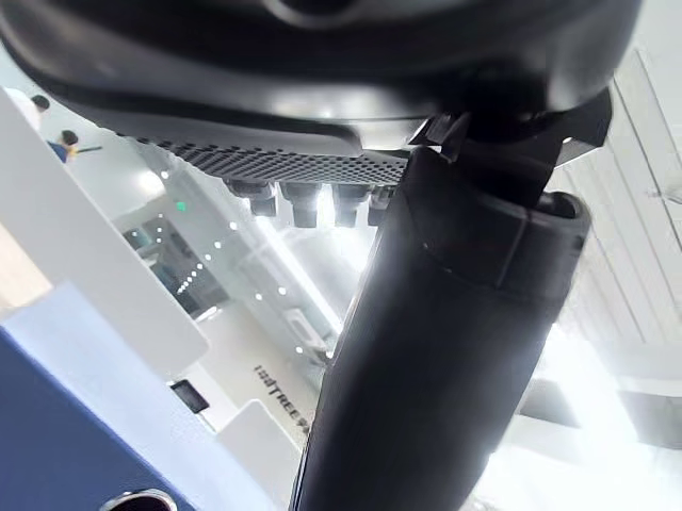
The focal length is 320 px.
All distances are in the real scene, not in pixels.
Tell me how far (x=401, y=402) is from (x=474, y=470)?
0.68 inches

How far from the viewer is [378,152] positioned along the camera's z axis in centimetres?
7.3

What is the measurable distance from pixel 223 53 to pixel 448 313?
0.148 ft

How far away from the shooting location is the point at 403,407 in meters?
0.052

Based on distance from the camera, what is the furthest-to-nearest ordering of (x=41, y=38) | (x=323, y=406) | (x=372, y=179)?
(x=372, y=179) → (x=323, y=406) → (x=41, y=38)

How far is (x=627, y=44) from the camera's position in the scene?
0.130 ft

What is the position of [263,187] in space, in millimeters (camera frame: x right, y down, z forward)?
(-40, -37, 141)

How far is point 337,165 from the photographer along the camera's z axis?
8.5 cm

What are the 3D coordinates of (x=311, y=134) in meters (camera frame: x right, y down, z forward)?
(-0.007, -0.023, 0.053)

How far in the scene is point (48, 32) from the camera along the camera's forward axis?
3.5 cm

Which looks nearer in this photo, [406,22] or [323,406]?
[406,22]

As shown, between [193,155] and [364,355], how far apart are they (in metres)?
0.059

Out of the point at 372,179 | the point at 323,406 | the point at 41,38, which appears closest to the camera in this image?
the point at 41,38

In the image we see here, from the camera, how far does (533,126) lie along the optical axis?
49 mm

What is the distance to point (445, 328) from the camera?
0.049 metres

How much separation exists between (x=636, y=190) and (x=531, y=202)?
84.45 inches

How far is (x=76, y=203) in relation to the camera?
984mm

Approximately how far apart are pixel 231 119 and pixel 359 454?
58 millimetres

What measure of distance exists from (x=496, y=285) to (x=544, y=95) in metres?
0.027

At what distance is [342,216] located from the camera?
172 mm

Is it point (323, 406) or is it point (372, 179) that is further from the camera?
point (372, 179)

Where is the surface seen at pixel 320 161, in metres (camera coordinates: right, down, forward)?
(-0.009, -0.029, 0.082)
